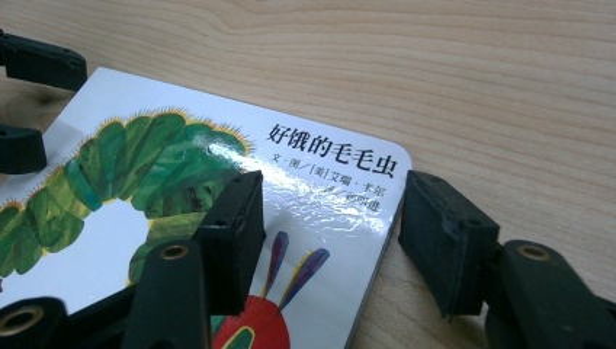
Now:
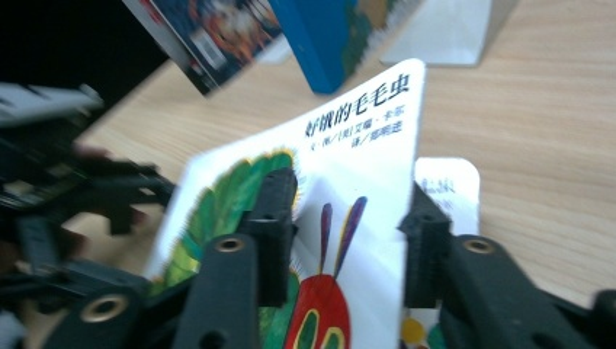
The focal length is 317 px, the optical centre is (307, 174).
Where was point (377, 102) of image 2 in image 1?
moved
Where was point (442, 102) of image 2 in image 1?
out of view
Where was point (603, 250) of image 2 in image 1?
[542, 83]
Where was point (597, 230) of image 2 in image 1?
[538, 64]
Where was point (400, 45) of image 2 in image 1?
out of view
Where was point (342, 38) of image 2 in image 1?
out of view
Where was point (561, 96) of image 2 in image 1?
out of view
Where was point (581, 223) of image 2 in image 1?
[523, 59]
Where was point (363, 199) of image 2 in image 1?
moved
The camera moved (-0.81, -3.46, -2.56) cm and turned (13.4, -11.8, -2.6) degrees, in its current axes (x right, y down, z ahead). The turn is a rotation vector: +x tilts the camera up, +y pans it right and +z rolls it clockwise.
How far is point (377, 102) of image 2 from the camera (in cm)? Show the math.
Match in image 1: it moved, so can't triangulate
Depth by eye ~ 10.1 cm
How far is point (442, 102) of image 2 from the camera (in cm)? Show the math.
Match in image 1: out of view, so can't triangulate
Depth by eye ~ 21.7 cm
